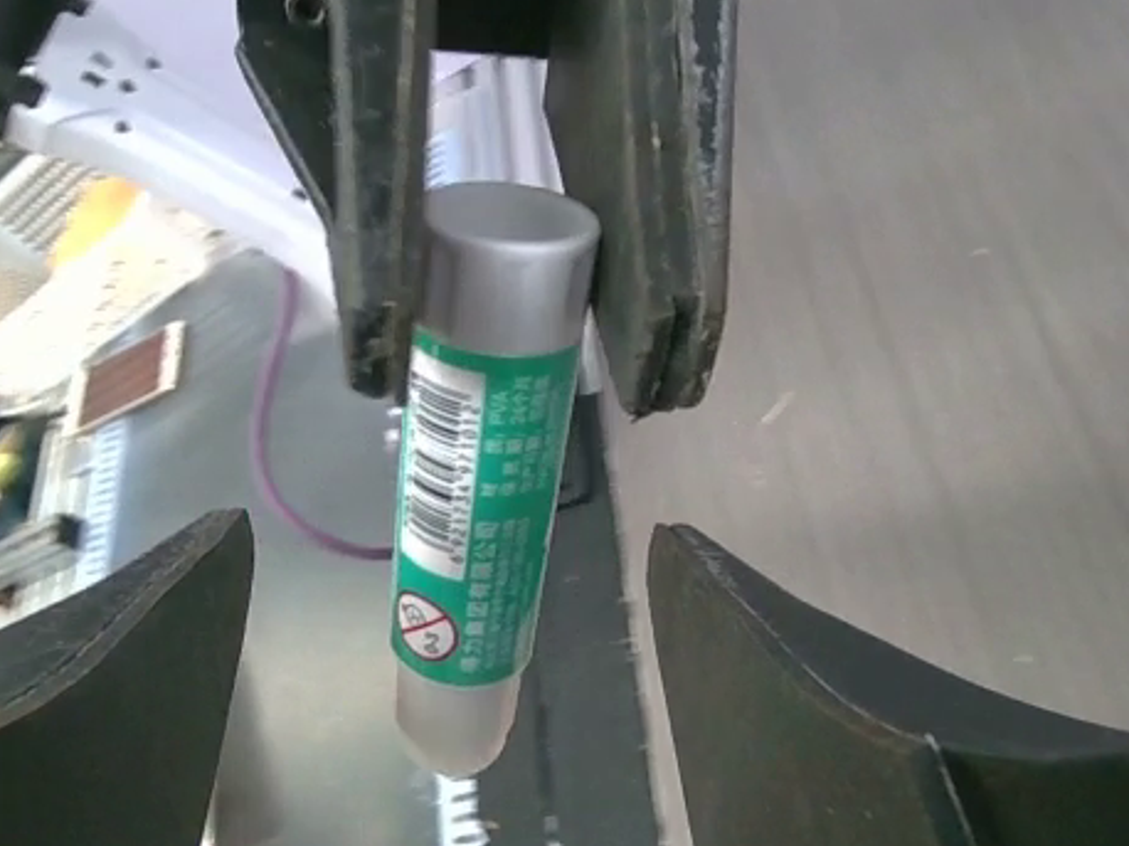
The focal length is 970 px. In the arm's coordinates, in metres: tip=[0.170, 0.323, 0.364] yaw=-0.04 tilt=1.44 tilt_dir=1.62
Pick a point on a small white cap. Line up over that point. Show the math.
Small white cap: pixel (457, 726)
Going straight down, the gripper lands at: (917, 825)
Offset right in the picture ≈ 0.008 m (measured in the arm's xy plane; from this camera angle, the point appears left of the landing spot)
Offset up in the picture ≈ -0.032 m (measured in the arm's xy plane; from this camera angle, the point appears above the landing spot)
Picture right, in the arm's axes = (cos(yaw), sin(yaw)) = (cos(-0.04), sin(-0.04)) = (0.999, -0.040)
Picture up, in the arm's axes = (-sin(yaw), cos(yaw)) = (0.040, 0.999)
Move = offset right · picture right + offset up · picture up = 0.008 · (0.999, -0.040) + (-0.032) · (0.040, 0.999) = (0.007, -0.032) m
Goal = tip + move = (0.170, 0.323) + (0.007, -0.032) = (0.177, 0.291) m
Distance to move = √(0.007² + (-0.032)²) = 0.033 m
Lined up already (within 0.02 m)? 0.033 ≥ 0.02, so no
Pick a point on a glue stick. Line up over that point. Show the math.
Glue stick: pixel (496, 339)
Going straight down, the gripper lands at: (917, 825)
Offset right in the picture ≈ 0.038 m (measured in the arm's xy plane; from this camera angle, the point appears left of the landing spot)
Offset up in the picture ≈ -0.005 m (measured in the arm's xy plane; from this camera angle, the point appears above the landing spot)
Picture right, in the arm's axes = (cos(yaw), sin(yaw)) = (cos(-0.04), sin(-0.04)) = (0.999, -0.040)
Picture up, in the arm's axes = (-sin(yaw), cos(yaw)) = (0.040, 0.999)
Move = offset right · picture right + offset up · picture up = 0.038 · (0.999, -0.040) + (-0.005) · (0.040, 0.999) = (0.038, -0.007) m
Goal = tip + move = (0.170, 0.323) + (0.038, -0.007) = (0.208, 0.316) m
Distance to move = √(0.038² + (-0.007)²) = 0.039 m
Lined up already (within 0.02 m)? 0.039 ≥ 0.02, so no
